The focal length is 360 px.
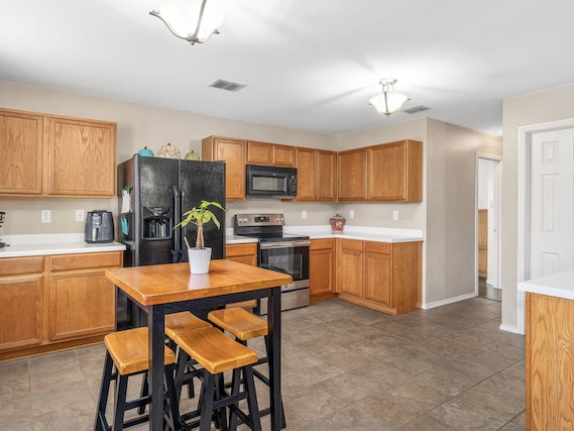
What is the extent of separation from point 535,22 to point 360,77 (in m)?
1.26

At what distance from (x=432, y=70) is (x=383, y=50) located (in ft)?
2.01

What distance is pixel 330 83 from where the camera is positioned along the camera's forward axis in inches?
132

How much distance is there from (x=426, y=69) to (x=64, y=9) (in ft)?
8.66

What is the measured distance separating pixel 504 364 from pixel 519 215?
1535mm

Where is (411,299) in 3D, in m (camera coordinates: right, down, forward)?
(1.51, 1.02, 4.43)

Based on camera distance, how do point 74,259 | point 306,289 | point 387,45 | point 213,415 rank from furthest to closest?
point 306,289 → point 74,259 → point 387,45 → point 213,415

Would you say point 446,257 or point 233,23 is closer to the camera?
point 233,23

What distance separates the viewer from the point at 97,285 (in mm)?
3186

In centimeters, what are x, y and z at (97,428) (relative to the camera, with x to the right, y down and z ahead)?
(-99, 111, 183)

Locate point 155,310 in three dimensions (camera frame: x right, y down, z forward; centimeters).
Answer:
(-56, 40, 150)

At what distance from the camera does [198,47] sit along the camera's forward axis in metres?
2.58

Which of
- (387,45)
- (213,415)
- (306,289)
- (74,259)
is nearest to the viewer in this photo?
(213,415)

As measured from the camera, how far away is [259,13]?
2.14 metres

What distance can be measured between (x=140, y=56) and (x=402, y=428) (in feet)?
10.1

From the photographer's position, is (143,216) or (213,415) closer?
(213,415)

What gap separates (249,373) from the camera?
5.72ft

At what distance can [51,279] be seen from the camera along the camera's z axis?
297 centimetres

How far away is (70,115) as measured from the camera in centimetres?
350

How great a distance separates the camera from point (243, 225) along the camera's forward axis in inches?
182

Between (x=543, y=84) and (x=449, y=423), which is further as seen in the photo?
(x=543, y=84)

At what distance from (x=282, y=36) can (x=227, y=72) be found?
0.79m

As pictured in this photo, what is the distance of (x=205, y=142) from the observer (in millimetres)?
4311
